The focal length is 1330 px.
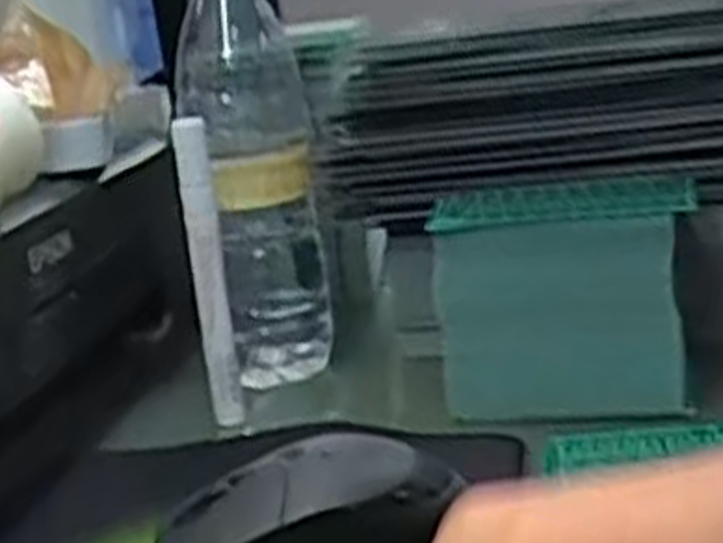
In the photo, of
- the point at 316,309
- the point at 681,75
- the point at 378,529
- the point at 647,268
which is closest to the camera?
the point at 378,529

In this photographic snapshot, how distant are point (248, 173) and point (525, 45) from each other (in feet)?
0.493

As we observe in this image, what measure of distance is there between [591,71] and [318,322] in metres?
0.196

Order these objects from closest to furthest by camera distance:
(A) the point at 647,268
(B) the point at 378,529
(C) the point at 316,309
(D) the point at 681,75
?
(B) the point at 378,529, (A) the point at 647,268, (D) the point at 681,75, (C) the point at 316,309

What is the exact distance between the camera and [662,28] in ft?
2.033

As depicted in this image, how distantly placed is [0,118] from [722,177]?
0.337 meters

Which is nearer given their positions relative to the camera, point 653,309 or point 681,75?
point 653,309

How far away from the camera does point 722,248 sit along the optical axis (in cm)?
65.0

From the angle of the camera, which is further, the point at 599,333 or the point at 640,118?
the point at 640,118

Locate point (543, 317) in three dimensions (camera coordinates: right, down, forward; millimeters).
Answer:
(80, 20, 582)

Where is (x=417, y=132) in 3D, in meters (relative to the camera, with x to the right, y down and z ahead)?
(0.028, -0.069, 0.657)

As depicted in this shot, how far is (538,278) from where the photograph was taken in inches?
22.80

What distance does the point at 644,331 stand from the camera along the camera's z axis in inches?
22.61

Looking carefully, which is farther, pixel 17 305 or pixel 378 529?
pixel 17 305

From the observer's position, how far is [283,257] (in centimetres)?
66.5

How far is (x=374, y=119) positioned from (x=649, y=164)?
13.5 centimetres

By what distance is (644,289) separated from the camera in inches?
22.41

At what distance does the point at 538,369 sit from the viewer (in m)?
0.585

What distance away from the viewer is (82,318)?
676 millimetres

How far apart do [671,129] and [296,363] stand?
0.754 ft

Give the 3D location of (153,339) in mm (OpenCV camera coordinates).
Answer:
(-110, 36, 700)

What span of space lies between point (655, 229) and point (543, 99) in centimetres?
11.3

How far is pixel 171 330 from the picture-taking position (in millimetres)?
700
